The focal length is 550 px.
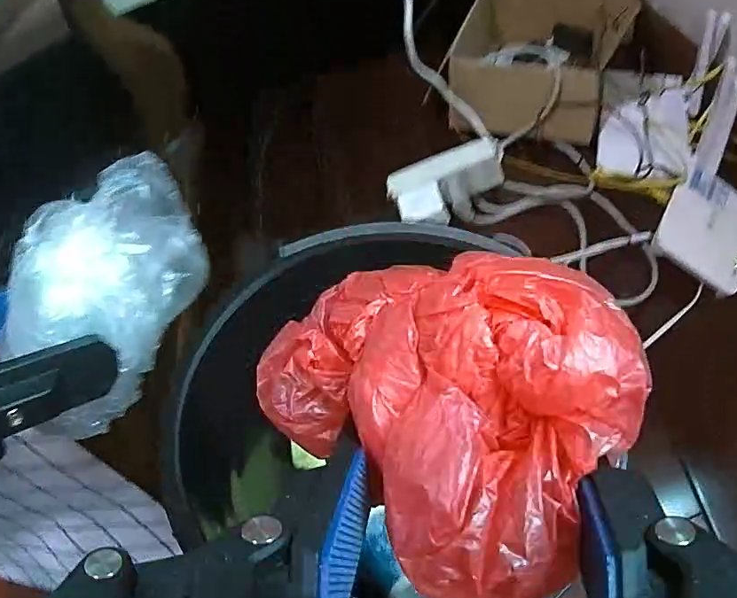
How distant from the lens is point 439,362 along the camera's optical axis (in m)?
0.097

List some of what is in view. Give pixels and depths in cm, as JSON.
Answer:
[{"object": "crumpled red bag", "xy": [476, 412], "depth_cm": 9.0}]

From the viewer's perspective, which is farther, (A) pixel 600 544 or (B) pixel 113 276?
(B) pixel 113 276

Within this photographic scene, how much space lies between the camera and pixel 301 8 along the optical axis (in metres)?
0.852

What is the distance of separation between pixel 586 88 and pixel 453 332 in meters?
0.632

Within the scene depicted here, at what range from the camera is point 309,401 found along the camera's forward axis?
0.130m

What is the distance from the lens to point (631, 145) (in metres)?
0.617

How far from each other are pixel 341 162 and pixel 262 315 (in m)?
0.446

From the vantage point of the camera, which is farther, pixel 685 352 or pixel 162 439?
pixel 685 352

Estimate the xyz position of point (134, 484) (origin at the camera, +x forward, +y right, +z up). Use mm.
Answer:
(350, -172, -130)

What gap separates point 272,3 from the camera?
0.841 m

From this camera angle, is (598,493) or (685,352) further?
(685,352)

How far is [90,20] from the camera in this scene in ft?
1.687

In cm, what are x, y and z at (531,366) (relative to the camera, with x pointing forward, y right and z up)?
(8.8, 2.7, -1.1)

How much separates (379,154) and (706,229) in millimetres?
434

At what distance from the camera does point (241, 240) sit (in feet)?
2.256

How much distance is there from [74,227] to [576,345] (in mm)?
147

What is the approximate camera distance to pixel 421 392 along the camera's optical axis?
0.317 feet
